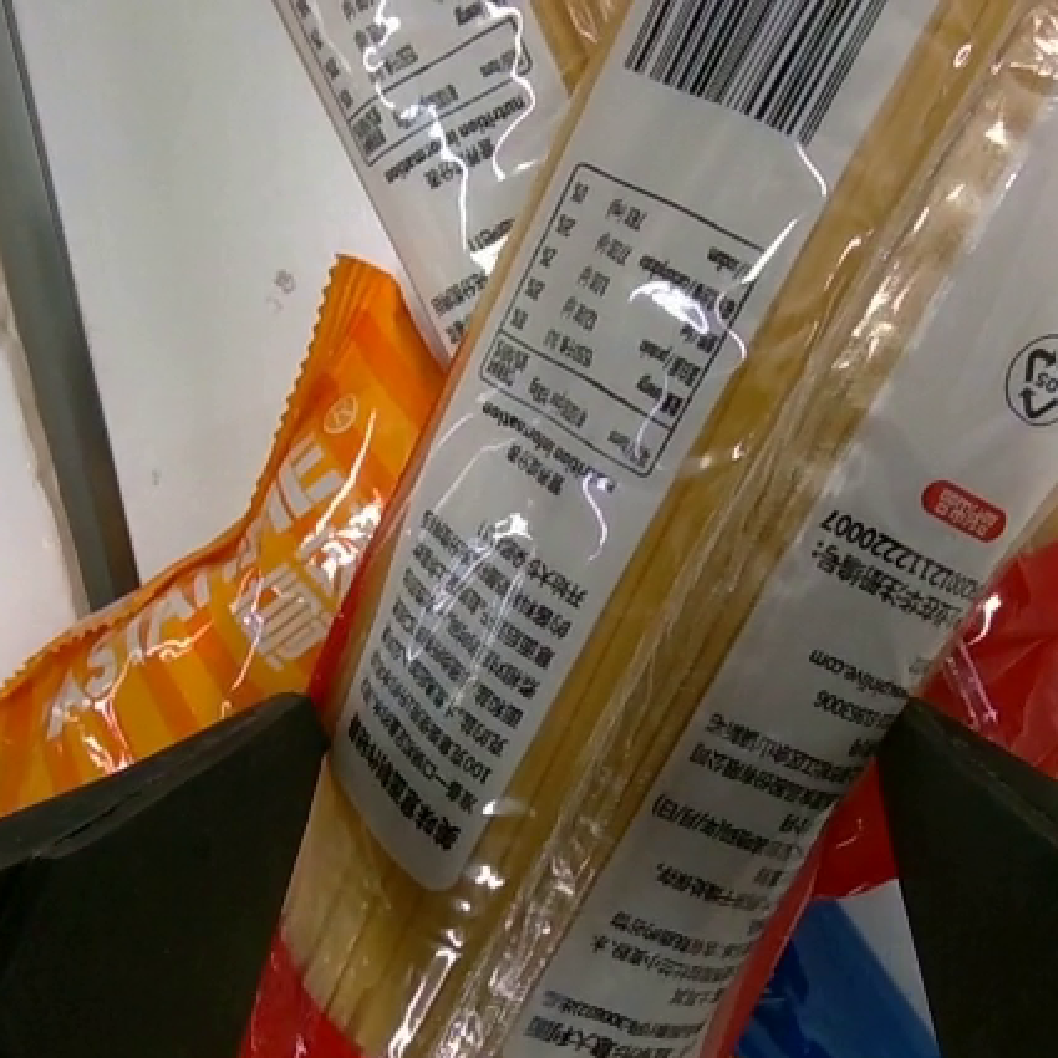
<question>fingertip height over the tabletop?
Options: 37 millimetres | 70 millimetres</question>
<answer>37 millimetres</answer>
